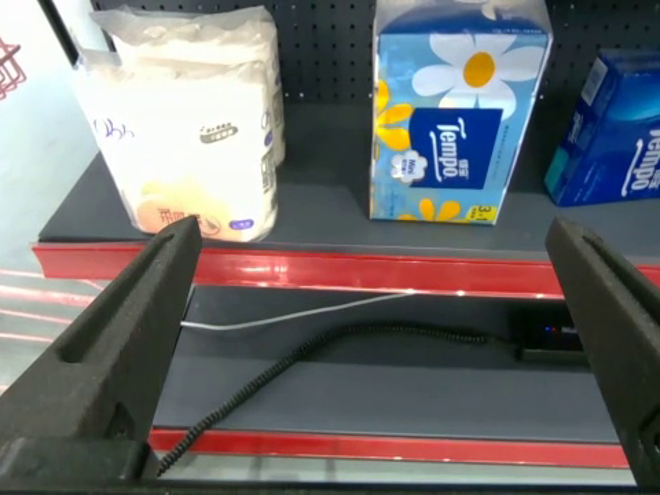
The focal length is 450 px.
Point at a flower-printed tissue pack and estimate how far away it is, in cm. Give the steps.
Location: (462, 48)
Edge pixels: (374, 109), (529, 112)
Size in pixels = sqrt((529 - 374)^2 + (112 - 109)^2) = 155 px
True size ≈ 13.1 cm
Distance = focal length * true size / size in pixels = 450 * 13.1 / 155 = 38.0 cm
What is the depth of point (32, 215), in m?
1.22
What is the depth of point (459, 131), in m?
0.40
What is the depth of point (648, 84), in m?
0.40
